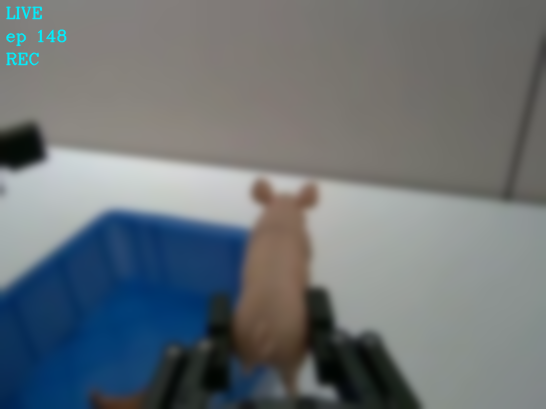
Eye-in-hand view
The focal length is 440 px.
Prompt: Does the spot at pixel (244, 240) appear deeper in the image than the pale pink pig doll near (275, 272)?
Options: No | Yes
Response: Yes

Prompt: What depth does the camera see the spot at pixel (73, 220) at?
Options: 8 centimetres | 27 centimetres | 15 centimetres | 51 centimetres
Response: 51 centimetres

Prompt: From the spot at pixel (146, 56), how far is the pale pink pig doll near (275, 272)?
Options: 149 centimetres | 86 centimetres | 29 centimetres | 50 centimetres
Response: 50 centimetres

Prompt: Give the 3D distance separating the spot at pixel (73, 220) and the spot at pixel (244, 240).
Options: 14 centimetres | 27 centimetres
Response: 27 centimetres

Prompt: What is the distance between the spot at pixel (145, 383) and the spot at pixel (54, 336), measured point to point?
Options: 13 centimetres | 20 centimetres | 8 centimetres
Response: 8 centimetres

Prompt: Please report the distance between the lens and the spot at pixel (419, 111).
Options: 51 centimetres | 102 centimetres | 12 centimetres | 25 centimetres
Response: 51 centimetres

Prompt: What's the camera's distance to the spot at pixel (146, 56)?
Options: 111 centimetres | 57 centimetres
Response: 57 centimetres

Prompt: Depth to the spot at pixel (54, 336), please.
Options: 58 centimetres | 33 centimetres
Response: 33 centimetres

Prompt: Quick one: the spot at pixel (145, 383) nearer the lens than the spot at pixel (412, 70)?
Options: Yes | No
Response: Yes

